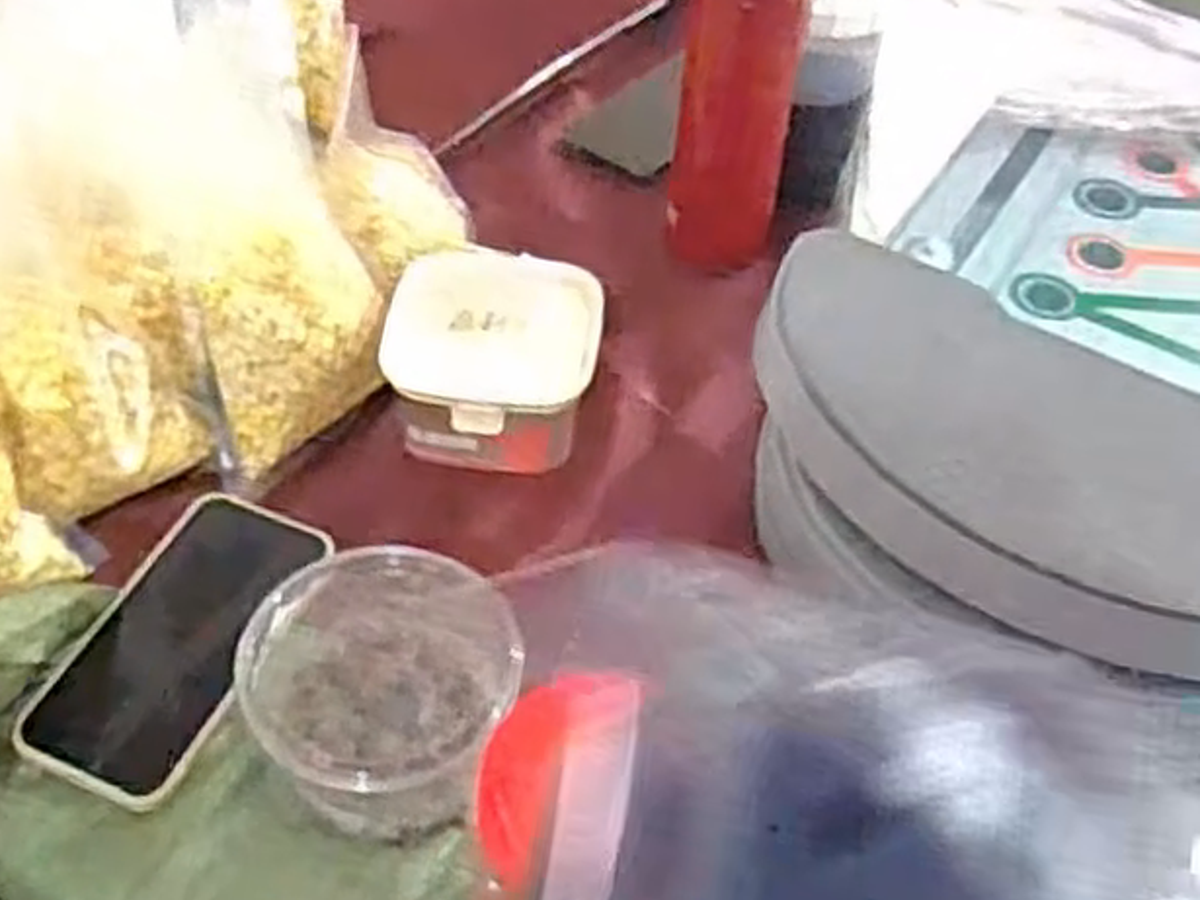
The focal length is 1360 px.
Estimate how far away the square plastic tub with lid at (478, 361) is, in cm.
74.4
